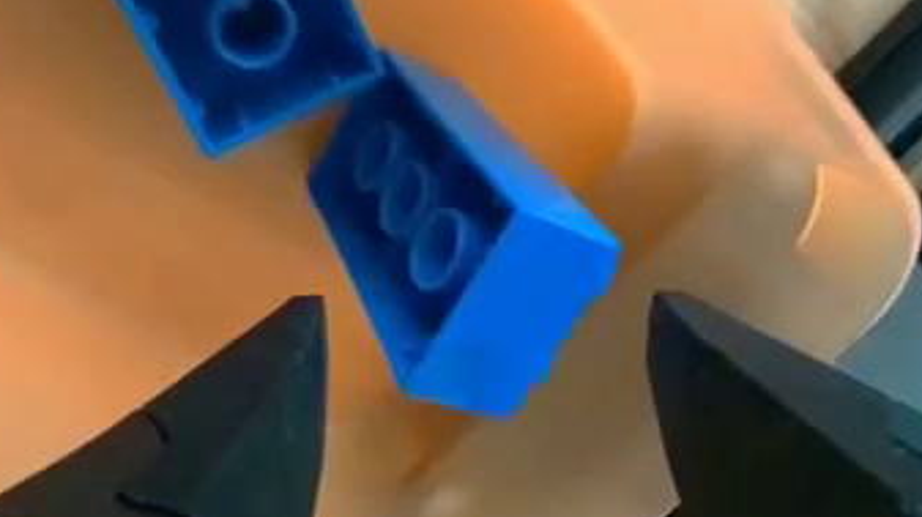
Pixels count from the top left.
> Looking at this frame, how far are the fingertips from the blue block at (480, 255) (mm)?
17 millimeters
